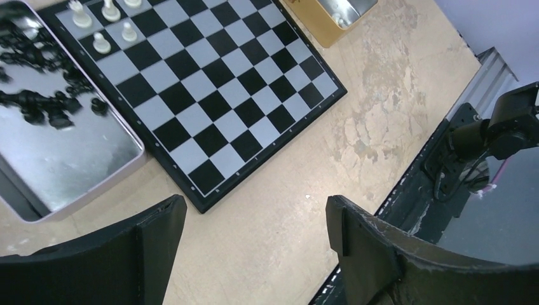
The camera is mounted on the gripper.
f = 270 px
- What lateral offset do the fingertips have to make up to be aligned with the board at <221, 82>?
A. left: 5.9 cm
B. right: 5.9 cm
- A
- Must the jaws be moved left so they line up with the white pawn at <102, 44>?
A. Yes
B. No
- A
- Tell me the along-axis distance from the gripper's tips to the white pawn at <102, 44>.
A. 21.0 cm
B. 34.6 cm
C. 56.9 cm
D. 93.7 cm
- A
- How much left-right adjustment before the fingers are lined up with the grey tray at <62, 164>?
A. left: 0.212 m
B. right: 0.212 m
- A
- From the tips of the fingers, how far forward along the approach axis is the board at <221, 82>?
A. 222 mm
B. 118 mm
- A
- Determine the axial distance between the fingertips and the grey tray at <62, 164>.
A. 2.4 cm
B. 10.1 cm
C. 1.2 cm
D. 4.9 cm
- B
